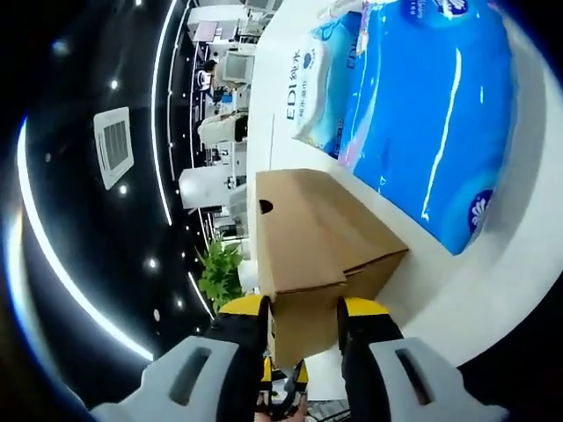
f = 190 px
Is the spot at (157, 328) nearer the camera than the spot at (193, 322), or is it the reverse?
That would be the spot at (157, 328).
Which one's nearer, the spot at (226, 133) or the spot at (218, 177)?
The spot at (226, 133), it seems.
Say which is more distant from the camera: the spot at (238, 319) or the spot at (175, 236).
I'd go with the spot at (175, 236).
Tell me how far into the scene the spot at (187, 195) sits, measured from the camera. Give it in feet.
The depth is 17.0 ft.
